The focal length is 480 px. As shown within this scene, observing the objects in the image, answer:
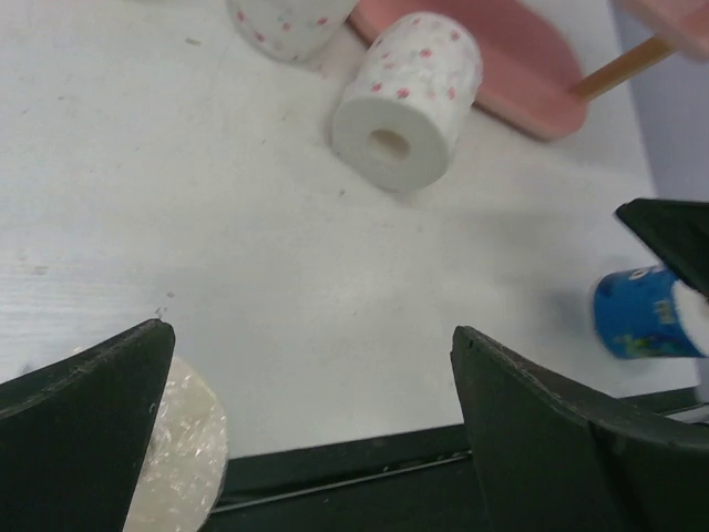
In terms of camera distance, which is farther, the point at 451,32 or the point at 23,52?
the point at 451,32

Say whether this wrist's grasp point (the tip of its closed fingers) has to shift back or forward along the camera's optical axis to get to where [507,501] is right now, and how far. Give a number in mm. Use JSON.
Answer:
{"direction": "back", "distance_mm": 47}

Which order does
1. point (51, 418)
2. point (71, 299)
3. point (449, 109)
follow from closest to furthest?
1. point (51, 418)
2. point (71, 299)
3. point (449, 109)

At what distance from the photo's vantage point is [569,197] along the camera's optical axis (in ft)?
2.115

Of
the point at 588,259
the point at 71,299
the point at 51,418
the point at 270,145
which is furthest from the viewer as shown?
the point at 588,259

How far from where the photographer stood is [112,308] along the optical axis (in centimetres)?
32.5

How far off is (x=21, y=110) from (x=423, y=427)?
1.348ft

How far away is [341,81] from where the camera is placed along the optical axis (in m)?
0.485

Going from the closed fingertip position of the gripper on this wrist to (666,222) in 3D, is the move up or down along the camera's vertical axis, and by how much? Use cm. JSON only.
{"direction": "up", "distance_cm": 4.7}

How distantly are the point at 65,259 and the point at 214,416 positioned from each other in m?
0.165

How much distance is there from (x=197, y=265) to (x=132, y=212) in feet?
0.203

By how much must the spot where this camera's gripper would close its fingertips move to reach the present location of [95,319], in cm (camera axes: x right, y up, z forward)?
(-16.4, -1.8, 16.9)

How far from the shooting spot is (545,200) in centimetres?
61.5

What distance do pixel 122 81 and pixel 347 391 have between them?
310 millimetres

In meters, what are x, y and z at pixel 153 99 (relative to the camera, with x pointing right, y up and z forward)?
(-0.162, 0.134, 0.376)

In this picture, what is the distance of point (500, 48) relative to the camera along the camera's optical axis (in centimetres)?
59.2

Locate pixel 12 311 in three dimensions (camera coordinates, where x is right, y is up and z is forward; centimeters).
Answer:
(-22.1, -3.0, 29.3)

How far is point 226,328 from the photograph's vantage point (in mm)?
364

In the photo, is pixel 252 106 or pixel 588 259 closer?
pixel 252 106

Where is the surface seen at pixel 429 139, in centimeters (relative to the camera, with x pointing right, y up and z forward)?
(6.0, 10.4, 39.8)

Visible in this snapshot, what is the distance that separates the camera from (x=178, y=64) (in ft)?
1.296

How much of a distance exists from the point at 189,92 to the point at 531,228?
0.410 m

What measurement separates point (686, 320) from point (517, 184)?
9.04 inches

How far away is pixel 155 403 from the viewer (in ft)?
0.436

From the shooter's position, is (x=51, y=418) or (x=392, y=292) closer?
(x=51, y=418)

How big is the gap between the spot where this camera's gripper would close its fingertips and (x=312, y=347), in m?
0.257

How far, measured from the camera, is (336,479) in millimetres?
384
